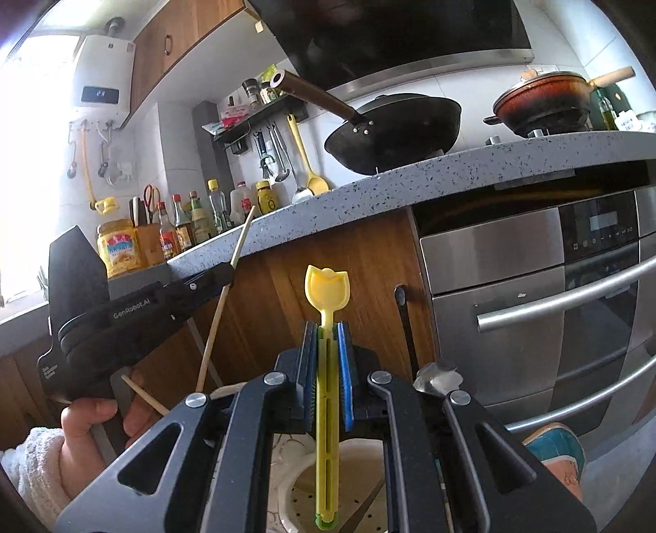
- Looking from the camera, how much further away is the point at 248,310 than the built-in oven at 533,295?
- ~177 mm
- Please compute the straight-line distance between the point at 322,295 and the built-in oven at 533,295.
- ~297 mm
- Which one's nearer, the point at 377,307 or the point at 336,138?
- The point at 377,307
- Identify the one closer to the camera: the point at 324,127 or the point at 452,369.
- The point at 452,369
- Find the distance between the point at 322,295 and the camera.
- ~135 mm
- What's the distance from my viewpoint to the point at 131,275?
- ~363 mm
